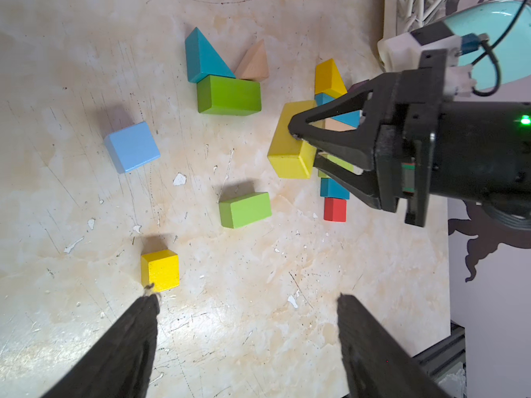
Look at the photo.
Prompt: If you cut the picture in two and binned the half with the pale blue cube located at (x=129, y=144), which half, right or left, did you bin?
Response: Left

Prompt: Project the centers of the light green block located at (x=243, y=210) and the yellow rectangular wooden block located at (x=158, y=263) onto the image's horizontal axis. Which end of the resulting interval, right or left, comes from the light green block located at (x=243, y=210)?
Response: Right

Prompt: If you stood behind the camera looking the way it points, which hand would be on the side of the yellow rectangular wooden block located at (x=158, y=263): left or right?
Response: Left

Prompt: Seen from the camera, in which direction would pushing the pale blue cube located at (x=129, y=144) sideways never bring it nearer to the light green block located at (x=243, y=210): right or left?
Response: Left

